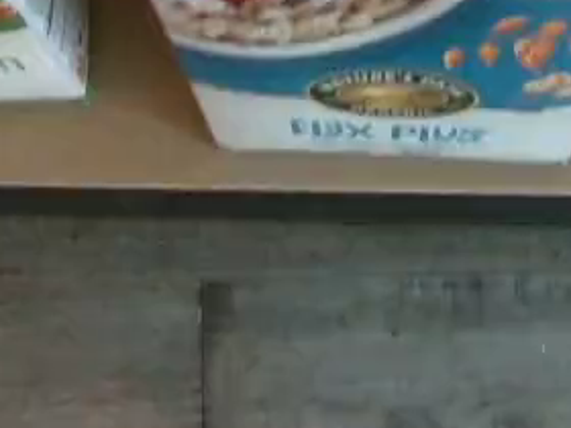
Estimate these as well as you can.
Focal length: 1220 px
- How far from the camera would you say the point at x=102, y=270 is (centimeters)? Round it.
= 52
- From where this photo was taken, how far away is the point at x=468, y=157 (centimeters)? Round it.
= 42
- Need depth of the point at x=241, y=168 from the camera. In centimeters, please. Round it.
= 44
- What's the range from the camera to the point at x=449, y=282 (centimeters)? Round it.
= 50
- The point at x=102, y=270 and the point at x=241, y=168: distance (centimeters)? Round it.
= 11
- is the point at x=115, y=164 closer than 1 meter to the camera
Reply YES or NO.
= YES.
